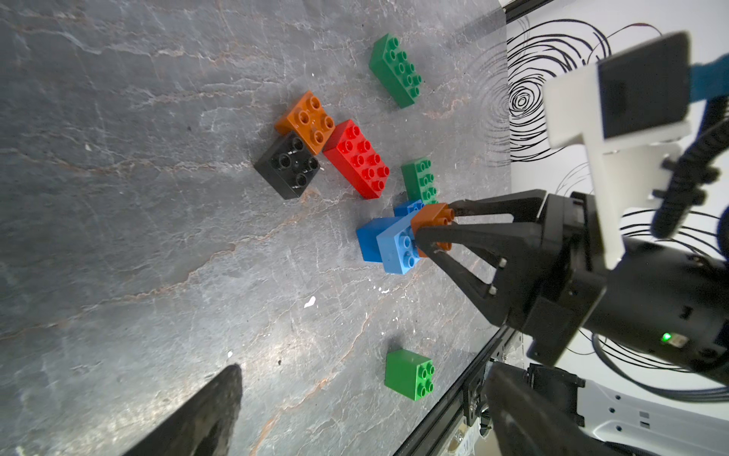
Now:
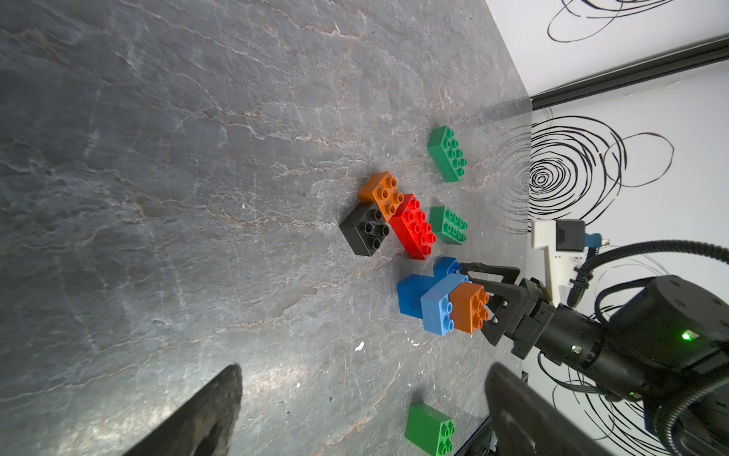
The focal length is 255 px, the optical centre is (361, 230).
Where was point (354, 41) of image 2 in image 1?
out of view
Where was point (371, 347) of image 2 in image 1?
[326, 301]
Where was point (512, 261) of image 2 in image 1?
[495, 193]
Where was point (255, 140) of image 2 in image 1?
[85, 55]
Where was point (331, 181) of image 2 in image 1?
[229, 110]
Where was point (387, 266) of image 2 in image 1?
[333, 210]
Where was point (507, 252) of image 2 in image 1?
[488, 184]
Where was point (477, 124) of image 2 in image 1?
[436, 38]
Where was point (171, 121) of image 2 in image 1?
out of view
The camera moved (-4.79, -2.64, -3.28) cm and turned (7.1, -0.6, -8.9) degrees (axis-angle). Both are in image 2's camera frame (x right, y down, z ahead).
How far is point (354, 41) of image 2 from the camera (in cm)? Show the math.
In image 1: out of view, so can't triangulate
Estimated depth ≈ 22.4 cm
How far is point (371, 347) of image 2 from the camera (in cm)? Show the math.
In image 1: (326, 301)
Lens distortion: small, but non-square pixels can throw off triangulation
Estimated depth ≈ 24.5 cm
